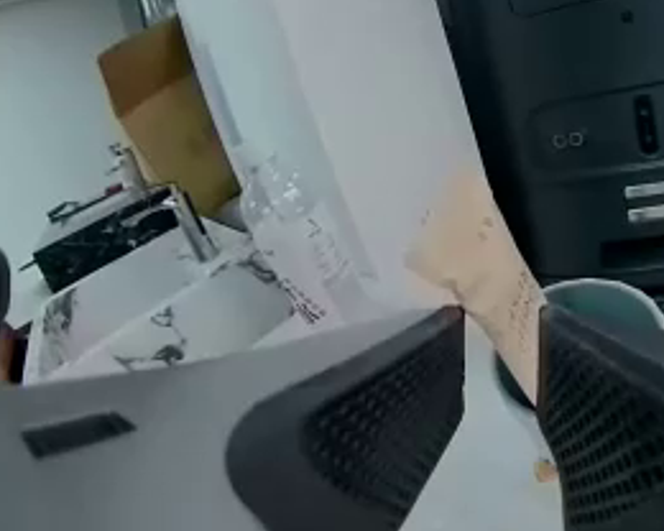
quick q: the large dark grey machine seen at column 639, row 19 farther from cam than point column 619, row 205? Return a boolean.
False
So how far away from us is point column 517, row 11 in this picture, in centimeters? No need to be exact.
39 centimeters
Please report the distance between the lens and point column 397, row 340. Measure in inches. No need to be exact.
4 inches
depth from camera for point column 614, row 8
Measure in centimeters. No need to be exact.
31 centimeters
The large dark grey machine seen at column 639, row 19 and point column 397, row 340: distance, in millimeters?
496 millimeters
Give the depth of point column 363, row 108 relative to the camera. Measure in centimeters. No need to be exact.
40 centimeters
